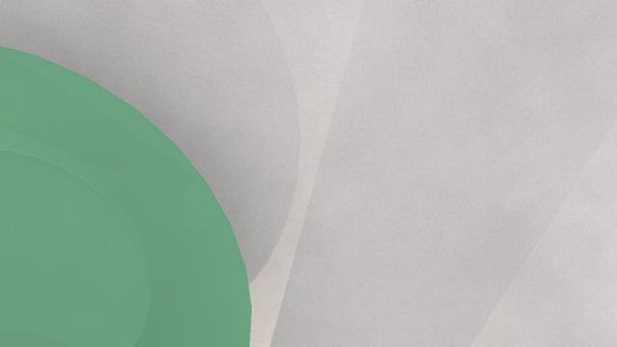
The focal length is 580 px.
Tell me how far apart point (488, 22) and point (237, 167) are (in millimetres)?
92

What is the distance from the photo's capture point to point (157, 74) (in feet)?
0.601

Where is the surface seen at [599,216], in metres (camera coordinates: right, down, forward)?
(0.100, 0.015, 0.199)

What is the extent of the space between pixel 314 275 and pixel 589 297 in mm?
100

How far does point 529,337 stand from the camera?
21.5 cm

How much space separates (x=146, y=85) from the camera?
0.184m

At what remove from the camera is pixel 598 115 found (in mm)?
187

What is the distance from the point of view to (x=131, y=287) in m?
0.204

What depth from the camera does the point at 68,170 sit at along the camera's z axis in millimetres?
189

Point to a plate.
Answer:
(106, 224)

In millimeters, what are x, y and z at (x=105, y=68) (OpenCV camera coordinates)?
(-64, -33, 183)

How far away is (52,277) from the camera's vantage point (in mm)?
203

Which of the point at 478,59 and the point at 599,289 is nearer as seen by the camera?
the point at 478,59

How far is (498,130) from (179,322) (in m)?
0.127

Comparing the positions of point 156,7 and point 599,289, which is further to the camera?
point 599,289

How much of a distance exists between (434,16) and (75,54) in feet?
0.368

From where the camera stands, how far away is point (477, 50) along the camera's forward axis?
0.180 m

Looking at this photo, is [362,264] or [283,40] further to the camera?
[362,264]
